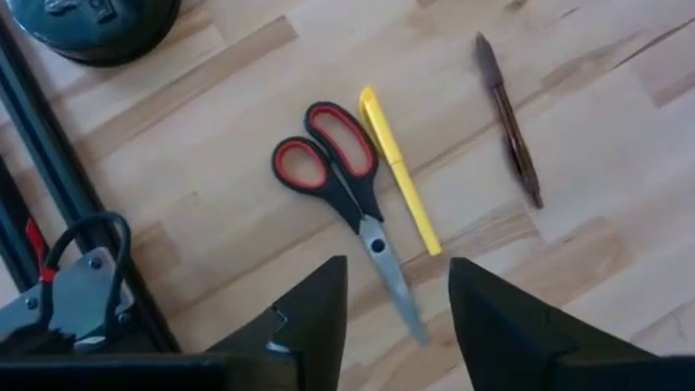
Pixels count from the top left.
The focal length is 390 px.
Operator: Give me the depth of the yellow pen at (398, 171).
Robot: Roughly 29.2 centimetres
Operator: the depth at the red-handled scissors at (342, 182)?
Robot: Roughly 29.5 centimetres
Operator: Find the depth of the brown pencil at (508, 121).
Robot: Roughly 29.2 centimetres
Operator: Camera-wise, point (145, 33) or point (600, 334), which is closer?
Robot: Point (600, 334)
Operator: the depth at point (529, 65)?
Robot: Roughly 29.9 centimetres
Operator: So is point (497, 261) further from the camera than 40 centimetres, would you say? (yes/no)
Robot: No
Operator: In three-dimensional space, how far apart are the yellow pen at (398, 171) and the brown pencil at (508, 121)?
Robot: Roughly 9.2 centimetres
